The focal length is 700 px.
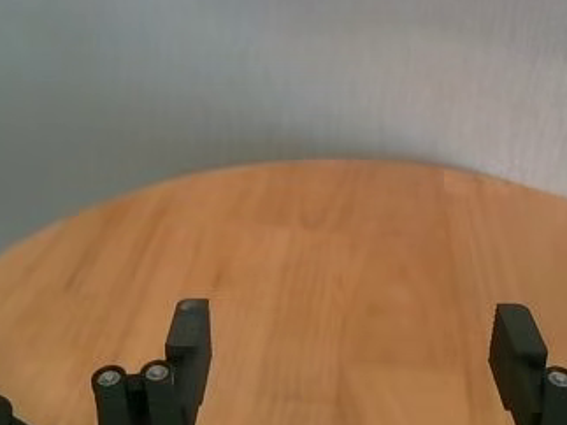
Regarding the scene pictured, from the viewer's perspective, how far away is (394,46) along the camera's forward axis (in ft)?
1.98

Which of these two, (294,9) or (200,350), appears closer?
(200,350)

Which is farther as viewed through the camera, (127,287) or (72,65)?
(72,65)

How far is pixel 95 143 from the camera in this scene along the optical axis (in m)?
0.96

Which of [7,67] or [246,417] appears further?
[7,67]

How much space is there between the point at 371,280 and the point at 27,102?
2.341 ft

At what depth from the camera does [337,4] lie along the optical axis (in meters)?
0.62

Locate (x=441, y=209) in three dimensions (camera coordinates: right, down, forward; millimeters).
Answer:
(129, -3, 566)

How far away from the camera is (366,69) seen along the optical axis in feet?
2.08

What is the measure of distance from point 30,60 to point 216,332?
0.66 meters

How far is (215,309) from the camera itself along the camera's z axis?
0.47 meters

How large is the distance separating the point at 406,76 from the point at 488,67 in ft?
0.26

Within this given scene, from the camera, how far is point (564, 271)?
1.629ft

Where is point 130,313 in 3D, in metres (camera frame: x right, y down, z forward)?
(-0.101, 0.066, 0.473)

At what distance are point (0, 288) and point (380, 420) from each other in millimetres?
275

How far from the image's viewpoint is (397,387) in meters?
0.42

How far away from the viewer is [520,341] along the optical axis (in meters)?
0.16

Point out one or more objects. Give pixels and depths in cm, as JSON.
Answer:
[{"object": "grey wall", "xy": [444, 27], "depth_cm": 56.6}]
